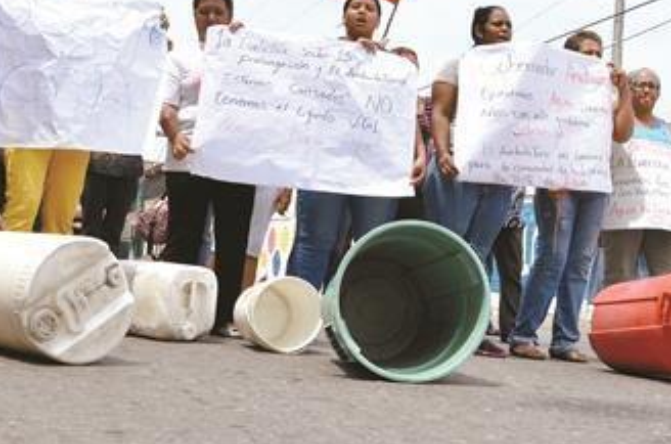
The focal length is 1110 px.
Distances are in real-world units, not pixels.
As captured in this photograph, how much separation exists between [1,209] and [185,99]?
1.31 m

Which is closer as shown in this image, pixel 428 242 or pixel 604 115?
pixel 428 242

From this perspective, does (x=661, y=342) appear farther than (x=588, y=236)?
No

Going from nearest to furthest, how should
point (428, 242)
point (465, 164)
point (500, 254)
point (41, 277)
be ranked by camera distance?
point (41, 277)
point (428, 242)
point (465, 164)
point (500, 254)

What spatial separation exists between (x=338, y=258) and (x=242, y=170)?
142cm

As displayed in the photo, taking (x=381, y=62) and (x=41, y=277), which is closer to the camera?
(x=41, y=277)

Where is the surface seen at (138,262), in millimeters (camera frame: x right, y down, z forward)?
(-1002, 206, 5701)

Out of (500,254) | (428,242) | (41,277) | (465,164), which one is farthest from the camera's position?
(500,254)

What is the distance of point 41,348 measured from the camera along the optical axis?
4.13m

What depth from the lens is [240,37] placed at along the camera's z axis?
602cm

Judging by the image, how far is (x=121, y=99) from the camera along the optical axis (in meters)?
5.86

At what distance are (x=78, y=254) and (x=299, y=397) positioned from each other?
1.05 metres

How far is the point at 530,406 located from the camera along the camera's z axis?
415 cm

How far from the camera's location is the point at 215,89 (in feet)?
19.5

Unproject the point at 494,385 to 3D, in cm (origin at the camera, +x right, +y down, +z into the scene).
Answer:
(67, 69, 467)

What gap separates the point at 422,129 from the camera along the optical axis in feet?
22.4

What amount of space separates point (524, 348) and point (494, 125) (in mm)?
1284

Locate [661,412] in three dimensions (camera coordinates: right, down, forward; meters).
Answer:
(1.26, 0.73, 4.27)

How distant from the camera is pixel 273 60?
19.9 ft

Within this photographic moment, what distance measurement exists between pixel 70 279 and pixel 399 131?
244cm

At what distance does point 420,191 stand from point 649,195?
4.50 feet

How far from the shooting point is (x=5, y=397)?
3.36 m

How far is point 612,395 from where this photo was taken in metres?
4.67
